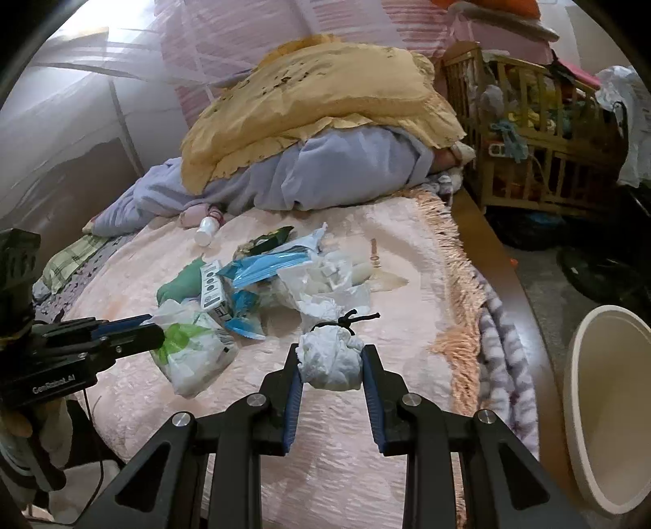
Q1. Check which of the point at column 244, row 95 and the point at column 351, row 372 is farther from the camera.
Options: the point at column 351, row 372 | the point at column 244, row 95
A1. the point at column 244, row 95

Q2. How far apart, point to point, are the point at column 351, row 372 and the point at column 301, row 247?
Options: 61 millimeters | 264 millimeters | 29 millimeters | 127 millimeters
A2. 264 millimeters

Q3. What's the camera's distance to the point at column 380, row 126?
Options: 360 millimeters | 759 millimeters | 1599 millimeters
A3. 360 millimeters

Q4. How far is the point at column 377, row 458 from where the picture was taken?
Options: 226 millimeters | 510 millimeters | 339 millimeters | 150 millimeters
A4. 150 millimeters

